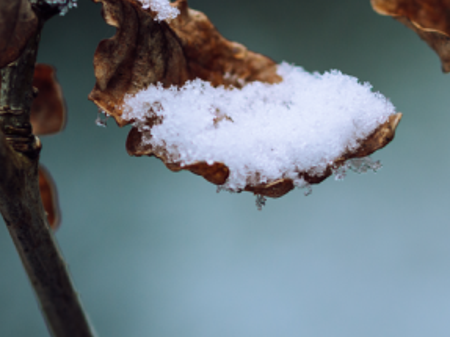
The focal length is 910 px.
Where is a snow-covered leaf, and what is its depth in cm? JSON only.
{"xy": [226, 102], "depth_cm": 15.0}
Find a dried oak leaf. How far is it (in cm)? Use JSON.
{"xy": [184, 65], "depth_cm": 15.2}
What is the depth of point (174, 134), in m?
0.133
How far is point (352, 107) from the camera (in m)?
0.140
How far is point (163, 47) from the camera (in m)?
0.148
